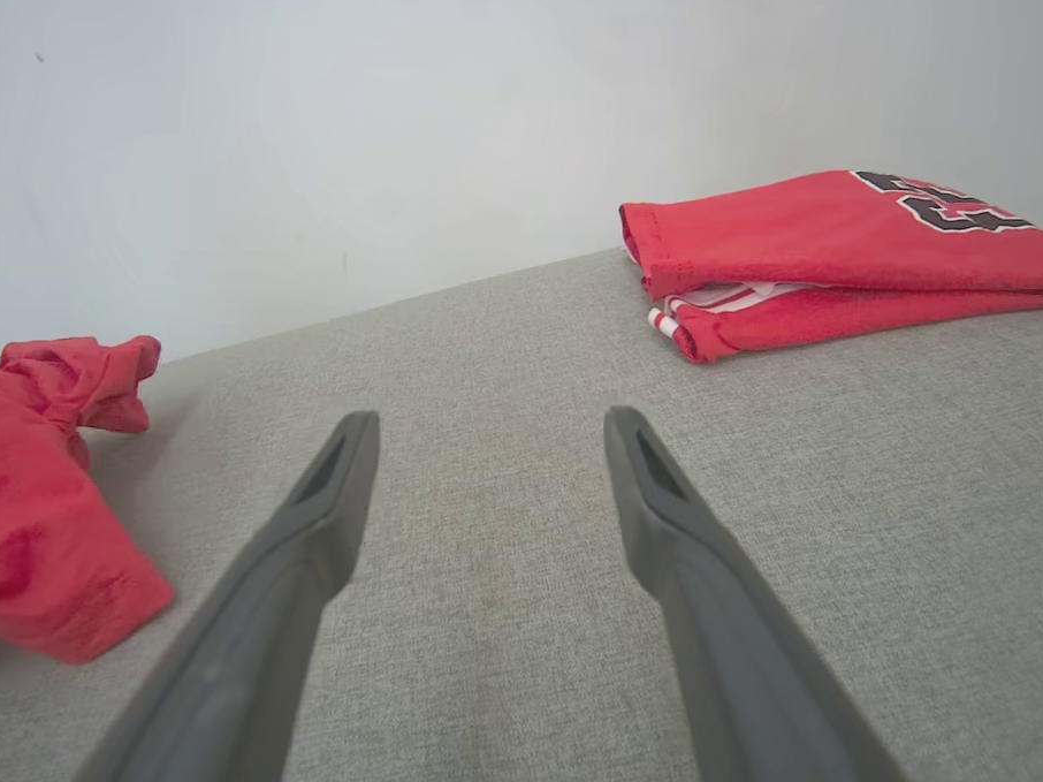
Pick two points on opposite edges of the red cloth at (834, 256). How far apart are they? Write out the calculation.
Real size: about 20.3 cm
Edges: (644, 284), (1037, 227)
Size in the image = sqrt((1037 - 644)^2 + (284 - 227)^2) = 397 px
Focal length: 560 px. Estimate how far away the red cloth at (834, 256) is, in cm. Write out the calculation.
Depth = focal length * real size / size in the image = 560 * 20.3 / 397 = 28.6 cm
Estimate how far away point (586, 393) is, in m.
0.264
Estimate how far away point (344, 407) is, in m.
0.297
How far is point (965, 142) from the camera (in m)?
0.561
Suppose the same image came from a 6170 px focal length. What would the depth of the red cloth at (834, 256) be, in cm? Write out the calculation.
Depth = focal length * real size / size in the image = 6170 * 20.3 / 397 = 315.5 cm
